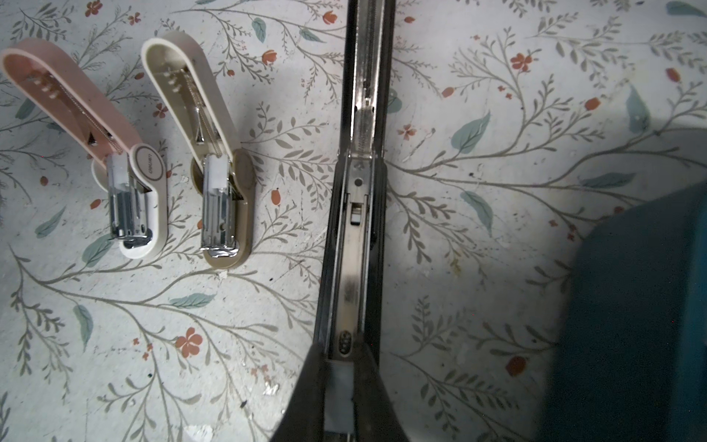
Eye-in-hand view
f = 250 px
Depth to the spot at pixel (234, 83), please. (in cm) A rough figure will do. 18 cm from the camera.
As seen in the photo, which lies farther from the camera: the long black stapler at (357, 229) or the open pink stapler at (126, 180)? I think the open pink stapler.
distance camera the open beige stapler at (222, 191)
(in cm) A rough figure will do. Roughly 14 cm from the viewpoint.
